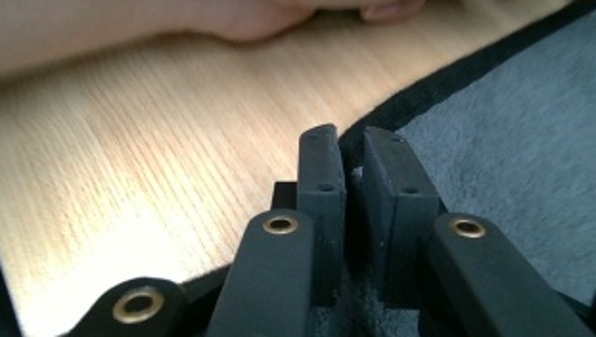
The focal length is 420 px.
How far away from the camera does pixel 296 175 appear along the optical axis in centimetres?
13.2

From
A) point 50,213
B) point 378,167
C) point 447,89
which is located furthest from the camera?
point 447,89

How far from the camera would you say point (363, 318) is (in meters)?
0.092

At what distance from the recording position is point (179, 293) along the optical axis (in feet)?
0.198

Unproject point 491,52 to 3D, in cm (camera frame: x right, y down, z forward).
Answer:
(7.5, -4.5, 15.6)

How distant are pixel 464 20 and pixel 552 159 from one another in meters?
0.065

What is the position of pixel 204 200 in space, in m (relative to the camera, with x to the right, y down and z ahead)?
(-0.028, 0.009, 0.128)

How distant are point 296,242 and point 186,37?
4.48 inches

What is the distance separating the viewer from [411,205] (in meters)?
0.076

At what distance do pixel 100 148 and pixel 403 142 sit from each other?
0.095 m

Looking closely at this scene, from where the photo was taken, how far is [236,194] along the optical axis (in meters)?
0.129

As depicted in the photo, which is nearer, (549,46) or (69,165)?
(69,165)

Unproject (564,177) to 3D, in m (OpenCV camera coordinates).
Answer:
(0.088, 0.003, 0.134)

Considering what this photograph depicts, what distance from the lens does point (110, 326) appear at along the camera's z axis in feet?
0.183

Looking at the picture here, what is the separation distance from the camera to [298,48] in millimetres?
154

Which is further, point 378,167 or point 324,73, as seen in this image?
point 324,73

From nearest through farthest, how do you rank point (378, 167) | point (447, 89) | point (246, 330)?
point (246, 330)
point (378, 167)
point (447, 89)

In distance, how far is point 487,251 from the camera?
64 millimetres

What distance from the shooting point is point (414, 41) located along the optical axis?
15.7cm

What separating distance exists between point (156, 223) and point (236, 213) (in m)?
0.023

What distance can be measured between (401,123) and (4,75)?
137 mm

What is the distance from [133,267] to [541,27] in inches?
6.80
